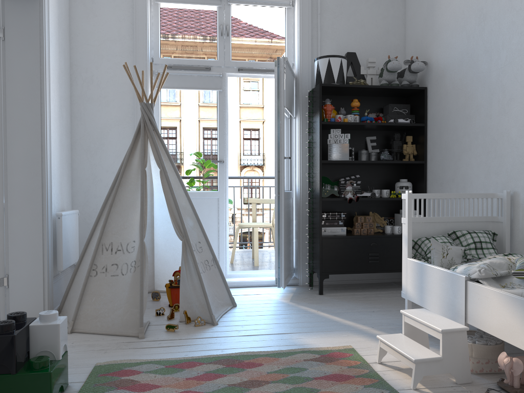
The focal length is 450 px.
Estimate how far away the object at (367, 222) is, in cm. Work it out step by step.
Edge pixels: (347, 228), (385, 221)
Actual span: about 32.6 cm
Span in the image = sqrt((385 - 347)^2 + (228 - 221)^2) = 39 px
Distance from the camera = focal length * actual span / span in the image = 450 * 32.6 / 39 = 376.2 cm
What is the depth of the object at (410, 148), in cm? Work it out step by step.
Edge pixels: (409, 135), (410, 160)
Actual span: about 21.4 cm
Span in the image = sqrt((410 - 409)^2 + (160 - 135)^2) = 25 px
Distance from the camera = focal length * actual span / span in the image = 450 * 21.4 / 25 = 385.2 cm
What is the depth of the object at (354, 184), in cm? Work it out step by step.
Edge pixels: (338, 185), (360, 185)
Actual span: about 19.0 cm
Span in the image = 360 - 338 = 22 px
Distance from the camera = focal length * actual span / span in the image = 450 * 19.0 / 22 = 388.6 cm
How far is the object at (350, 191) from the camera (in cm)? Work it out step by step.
Edge pixels: (348, 180), (356, 201)
Actual span: about 17.7 cm
Span in the image = sqrt((356 - 348)^2 + (201 - 180)^2) = 22 px
Distance from the camera = focal length * actual span / span in the image = 450 * 17.7 / 22 = 362.0 cm
